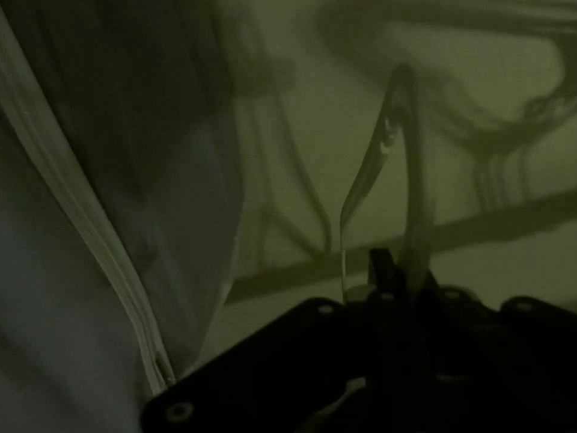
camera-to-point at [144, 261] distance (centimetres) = 35.4
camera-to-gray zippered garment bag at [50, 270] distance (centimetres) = 28.6
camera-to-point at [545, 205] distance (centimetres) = 46.7
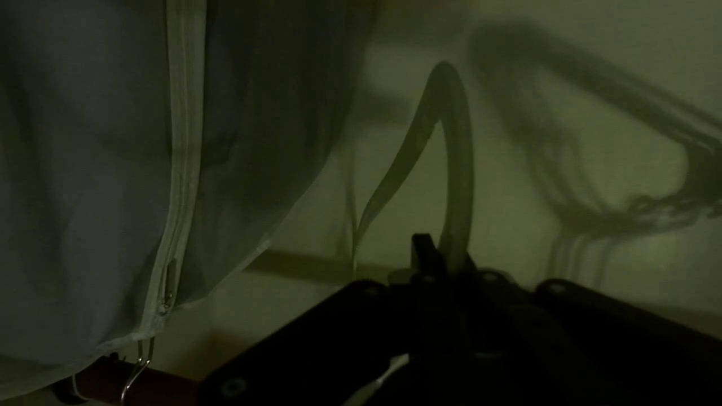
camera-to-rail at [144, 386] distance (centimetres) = 31.4
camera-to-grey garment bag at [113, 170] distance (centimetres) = 22.2
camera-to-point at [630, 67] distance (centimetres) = 38.4
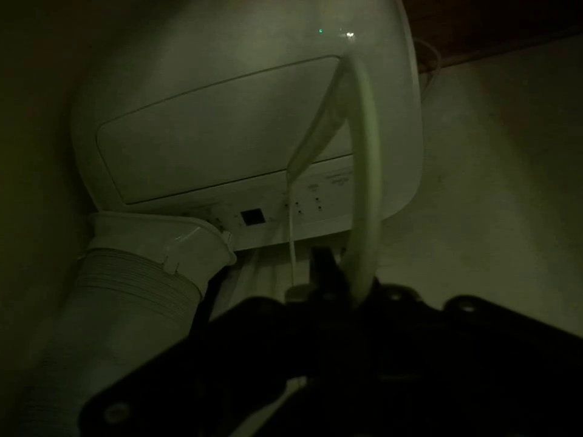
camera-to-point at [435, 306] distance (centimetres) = 54.7
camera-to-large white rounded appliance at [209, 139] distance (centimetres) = 48.8
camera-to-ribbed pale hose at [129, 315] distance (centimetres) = 47.1
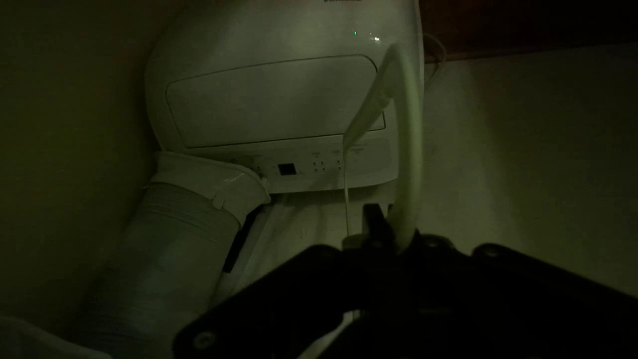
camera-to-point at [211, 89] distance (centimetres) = 51.1
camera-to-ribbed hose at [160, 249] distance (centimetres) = 49.4
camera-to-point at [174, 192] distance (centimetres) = 52.2
